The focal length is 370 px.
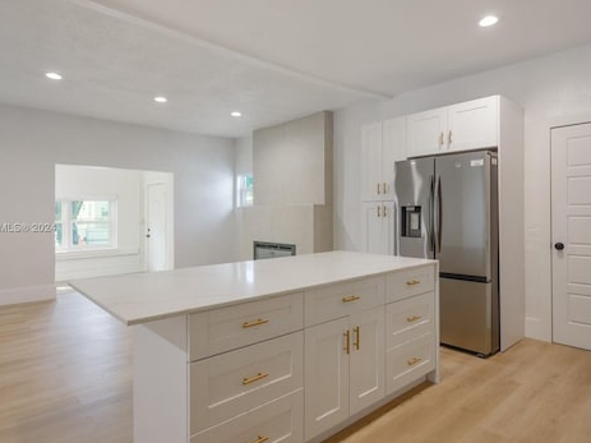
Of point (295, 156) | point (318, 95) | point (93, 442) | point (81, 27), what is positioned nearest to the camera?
point (93, 442)

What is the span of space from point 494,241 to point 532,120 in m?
1.28

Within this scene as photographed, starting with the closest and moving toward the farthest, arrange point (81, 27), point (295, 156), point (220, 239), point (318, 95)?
point (81, 27) → point (318, 95) → point (295, 156) → point (220, 239)

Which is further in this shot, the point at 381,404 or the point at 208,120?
the point at 208,120

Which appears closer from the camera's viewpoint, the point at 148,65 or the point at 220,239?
the point at 148,65

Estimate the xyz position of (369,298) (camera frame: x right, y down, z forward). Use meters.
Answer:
(0.43, 0.44, 2.14)

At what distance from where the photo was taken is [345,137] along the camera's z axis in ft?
17.5

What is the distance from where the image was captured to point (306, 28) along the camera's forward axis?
304 centimetres

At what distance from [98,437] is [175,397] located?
981 mm

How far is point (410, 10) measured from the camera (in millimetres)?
2740

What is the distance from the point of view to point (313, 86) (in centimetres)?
433

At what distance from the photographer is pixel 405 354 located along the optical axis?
238 centimetres

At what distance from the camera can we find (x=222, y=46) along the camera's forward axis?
3328 mm

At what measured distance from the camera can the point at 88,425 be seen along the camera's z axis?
2163mm

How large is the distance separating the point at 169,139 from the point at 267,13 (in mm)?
4317

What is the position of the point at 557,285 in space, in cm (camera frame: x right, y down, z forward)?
(242, 59, 340)

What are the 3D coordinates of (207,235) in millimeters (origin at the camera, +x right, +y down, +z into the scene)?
(-1682, 272, 7172)

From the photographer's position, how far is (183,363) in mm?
1411

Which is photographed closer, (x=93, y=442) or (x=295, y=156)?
(x=93, y=442)

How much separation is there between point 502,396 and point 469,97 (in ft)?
9.69

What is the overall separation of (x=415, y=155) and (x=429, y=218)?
0.76m

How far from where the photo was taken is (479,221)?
3.16 meters

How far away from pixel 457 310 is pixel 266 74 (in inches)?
118
